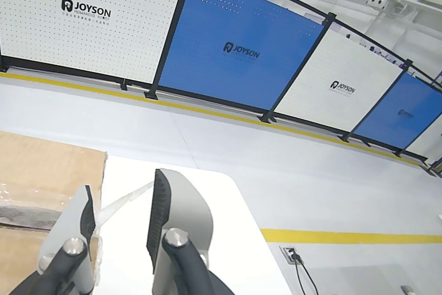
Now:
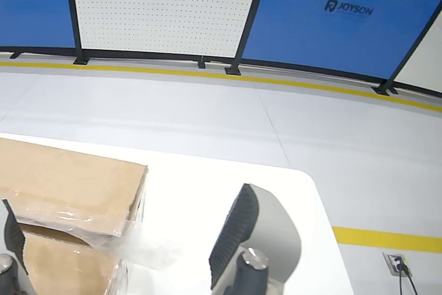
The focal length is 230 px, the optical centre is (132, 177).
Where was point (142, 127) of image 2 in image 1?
[67, 141]
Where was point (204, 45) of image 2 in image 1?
[126, 69]
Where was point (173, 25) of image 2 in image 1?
[98, 47]
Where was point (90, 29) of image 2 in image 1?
[12, 36]
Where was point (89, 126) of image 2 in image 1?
hidden
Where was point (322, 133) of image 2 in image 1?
[224, 150]
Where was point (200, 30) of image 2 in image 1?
[123, 55]
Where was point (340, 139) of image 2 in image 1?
[237, 156]
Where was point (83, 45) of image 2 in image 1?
[3, 52]
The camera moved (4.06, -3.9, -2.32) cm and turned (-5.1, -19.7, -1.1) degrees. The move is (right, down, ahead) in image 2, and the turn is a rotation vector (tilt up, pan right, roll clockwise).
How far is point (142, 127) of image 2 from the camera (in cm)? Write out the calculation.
Match in image 1: (67, 141)
Lens distortion: small
Corrected for the turn = (67, 141) rotated by (5.1, 19.7, 1.1) degrees = (148, 121)
Parallax in x = 148 - 142 = 6 px, too small to triangulate
Estimated depth ≈ 163.6 cm
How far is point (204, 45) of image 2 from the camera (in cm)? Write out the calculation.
Match in image 1: (126, 69)
Lens distortion: too large to triangulate
Estimated depth ≈ 209.0 cm
